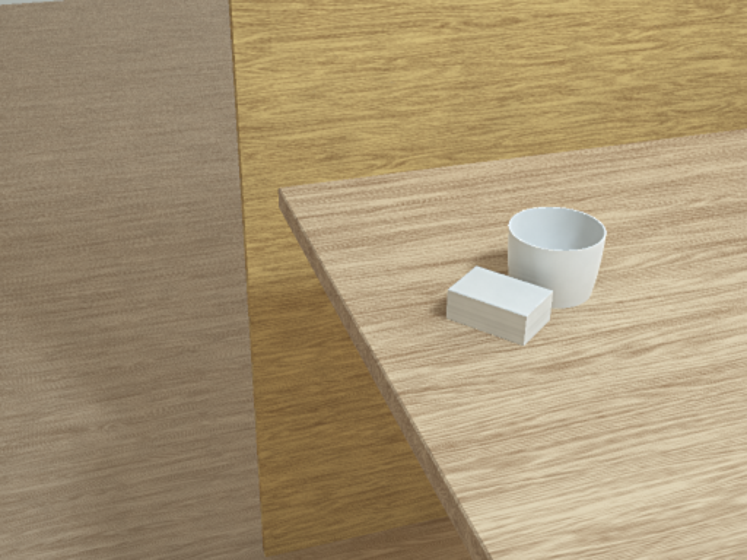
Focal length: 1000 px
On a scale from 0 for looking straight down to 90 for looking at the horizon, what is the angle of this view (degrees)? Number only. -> 60
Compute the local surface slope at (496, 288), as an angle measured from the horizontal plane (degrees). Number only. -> 0
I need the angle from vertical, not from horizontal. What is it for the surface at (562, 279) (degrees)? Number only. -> 5
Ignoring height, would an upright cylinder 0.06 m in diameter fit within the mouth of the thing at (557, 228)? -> Yep
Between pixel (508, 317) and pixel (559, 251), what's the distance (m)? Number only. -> 0.08
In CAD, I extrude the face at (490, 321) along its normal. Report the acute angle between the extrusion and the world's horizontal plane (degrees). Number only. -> 0
